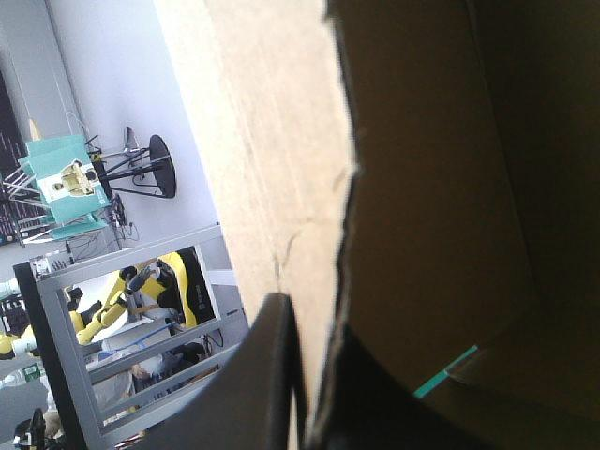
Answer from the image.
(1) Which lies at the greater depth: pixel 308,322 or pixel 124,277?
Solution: pixel 124,277
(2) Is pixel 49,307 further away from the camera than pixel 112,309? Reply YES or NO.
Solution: NO
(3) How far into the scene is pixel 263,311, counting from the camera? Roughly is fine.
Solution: approximately 0.1 m
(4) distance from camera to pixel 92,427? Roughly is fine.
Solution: approximately 1.6 m
